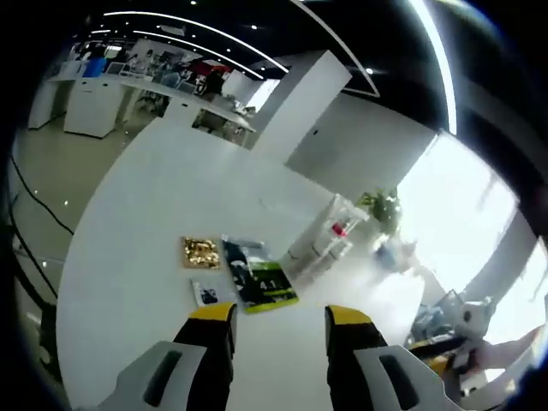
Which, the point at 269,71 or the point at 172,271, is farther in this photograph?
the point at 269,71

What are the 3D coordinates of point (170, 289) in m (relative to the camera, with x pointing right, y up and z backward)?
(-0.148, -0.088, -0.196)

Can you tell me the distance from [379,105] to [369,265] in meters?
3.145

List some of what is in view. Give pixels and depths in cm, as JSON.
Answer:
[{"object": "small card", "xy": [204, 294], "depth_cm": 22.3}, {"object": "white pillar", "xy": [300, 103], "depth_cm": 227.9}, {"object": "potted plant", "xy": [383, 208], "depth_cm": 105.2}]

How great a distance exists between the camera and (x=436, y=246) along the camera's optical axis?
5.648 feet

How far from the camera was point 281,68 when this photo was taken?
3.525m

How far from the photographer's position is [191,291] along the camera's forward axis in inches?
8.48

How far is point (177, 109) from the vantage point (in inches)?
59.91

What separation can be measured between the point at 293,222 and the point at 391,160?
253.6cm

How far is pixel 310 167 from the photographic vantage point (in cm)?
330.3

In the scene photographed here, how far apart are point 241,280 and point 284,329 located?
106 mm

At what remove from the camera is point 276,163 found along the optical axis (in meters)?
1.127

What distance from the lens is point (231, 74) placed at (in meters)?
4.105

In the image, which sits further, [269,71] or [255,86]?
[255,86]

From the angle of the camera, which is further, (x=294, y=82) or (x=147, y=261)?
(x=294, y=82)

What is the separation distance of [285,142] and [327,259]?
107.12 inches

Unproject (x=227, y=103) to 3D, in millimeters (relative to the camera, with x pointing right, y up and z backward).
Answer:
(-1052, 2305, -2792)

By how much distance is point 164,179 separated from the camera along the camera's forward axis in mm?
352
